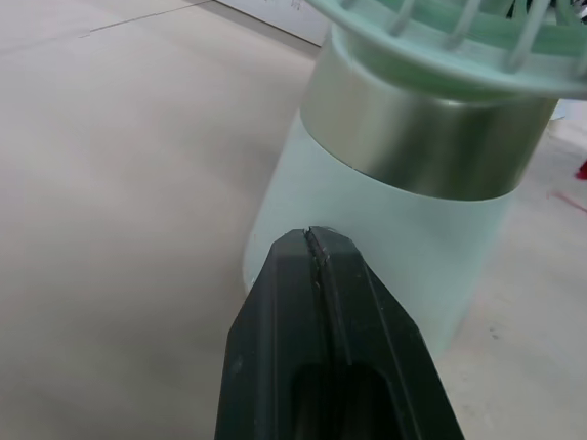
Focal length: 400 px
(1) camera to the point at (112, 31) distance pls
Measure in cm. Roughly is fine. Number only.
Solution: 28
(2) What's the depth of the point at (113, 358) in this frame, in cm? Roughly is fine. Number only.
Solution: 11
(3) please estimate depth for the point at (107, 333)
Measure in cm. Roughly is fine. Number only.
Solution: 11
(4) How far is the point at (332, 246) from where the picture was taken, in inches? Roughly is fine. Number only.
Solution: 3
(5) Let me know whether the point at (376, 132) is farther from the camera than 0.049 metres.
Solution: yes
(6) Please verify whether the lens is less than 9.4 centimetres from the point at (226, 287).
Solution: no
